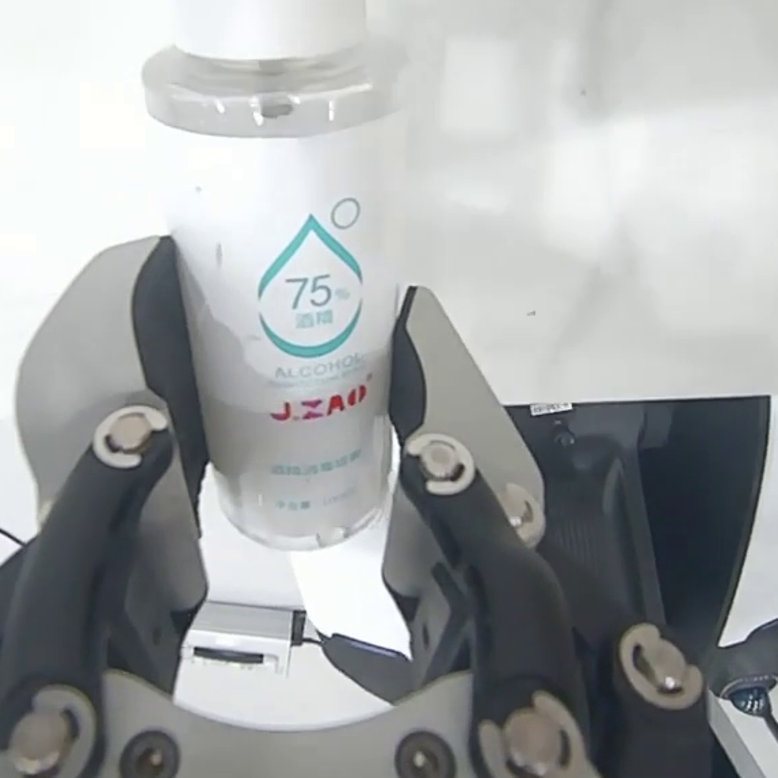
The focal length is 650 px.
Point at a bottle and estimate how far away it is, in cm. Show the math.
Location: (273, 92)
Edges: (144, 71), (399, 71)
Size in pixels = 399 - 144 = 255 px
Physical size ≈ 3.7 cm
Depth = focal length × physical size / size in pixels = 650 × 3.7 / 255 = 9.4 cm
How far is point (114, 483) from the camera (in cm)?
8.4
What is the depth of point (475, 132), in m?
0.155
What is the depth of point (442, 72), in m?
0.148
